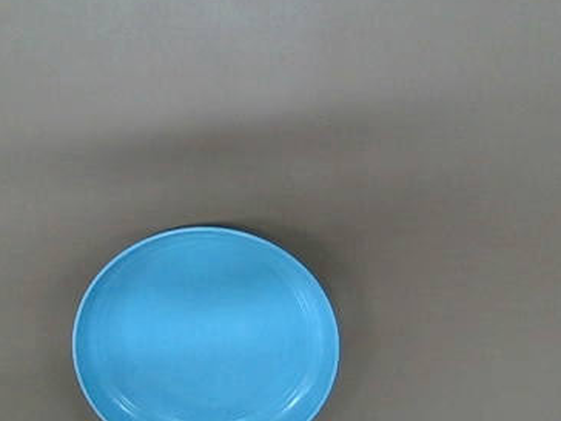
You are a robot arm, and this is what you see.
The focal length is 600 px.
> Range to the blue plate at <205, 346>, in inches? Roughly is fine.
18 inches
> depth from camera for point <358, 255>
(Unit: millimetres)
452 millimetres
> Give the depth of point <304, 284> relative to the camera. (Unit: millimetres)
437 millimetres
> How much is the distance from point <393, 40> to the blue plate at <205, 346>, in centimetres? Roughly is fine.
26 centimetres
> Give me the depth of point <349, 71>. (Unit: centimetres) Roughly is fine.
42 centimetres
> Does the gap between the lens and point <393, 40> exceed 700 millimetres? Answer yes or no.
no
